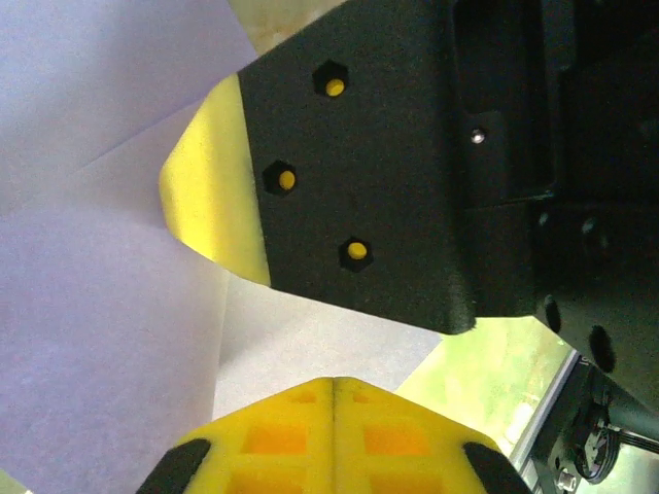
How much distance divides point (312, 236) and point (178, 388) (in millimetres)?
64

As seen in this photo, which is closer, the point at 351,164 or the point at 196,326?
the point at 351,164

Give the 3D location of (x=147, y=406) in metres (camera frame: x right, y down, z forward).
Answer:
(-0.045, 0.039, 0.099)

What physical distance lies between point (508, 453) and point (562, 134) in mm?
228

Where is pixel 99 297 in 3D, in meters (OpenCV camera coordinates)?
(-0.051, 0.011, 0.090)

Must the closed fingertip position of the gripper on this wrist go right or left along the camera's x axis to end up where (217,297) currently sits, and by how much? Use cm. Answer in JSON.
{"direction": "left", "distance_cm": 3.1}

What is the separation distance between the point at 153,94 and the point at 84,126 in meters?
0.017

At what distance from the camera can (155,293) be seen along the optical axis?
9.8 cm

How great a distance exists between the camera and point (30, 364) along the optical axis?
0.271ft

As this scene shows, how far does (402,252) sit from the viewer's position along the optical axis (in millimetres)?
65

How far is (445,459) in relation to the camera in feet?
0.193

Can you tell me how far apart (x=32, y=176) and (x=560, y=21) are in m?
0.099

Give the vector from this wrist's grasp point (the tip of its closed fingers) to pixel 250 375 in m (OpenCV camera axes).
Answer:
(-0.024, 0.007, 0.022)

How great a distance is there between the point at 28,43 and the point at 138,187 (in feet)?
0.109

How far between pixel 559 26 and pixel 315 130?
0.040 meters

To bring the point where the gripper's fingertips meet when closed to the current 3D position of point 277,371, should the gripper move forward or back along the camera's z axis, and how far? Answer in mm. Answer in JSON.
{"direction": "forward", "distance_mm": 28}

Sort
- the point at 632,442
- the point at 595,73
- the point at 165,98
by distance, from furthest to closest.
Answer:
the point at 632,442, the point at 165,98, the point at 595,73

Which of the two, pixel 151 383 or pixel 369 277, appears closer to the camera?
pixel 369 277

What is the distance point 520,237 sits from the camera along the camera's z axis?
0.222 feet

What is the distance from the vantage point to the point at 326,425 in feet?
0.225

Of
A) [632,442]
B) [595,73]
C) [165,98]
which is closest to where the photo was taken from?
[595,73]

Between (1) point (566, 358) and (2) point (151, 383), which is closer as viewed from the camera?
(2) point (151, 383)

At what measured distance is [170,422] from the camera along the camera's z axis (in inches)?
4.05

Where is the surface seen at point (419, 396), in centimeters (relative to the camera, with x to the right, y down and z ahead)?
(3.8, 6.4, 17.2)

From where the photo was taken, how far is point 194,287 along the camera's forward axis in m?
0.104

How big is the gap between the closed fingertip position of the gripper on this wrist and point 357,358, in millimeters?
52

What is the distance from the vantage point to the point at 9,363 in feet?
0.264
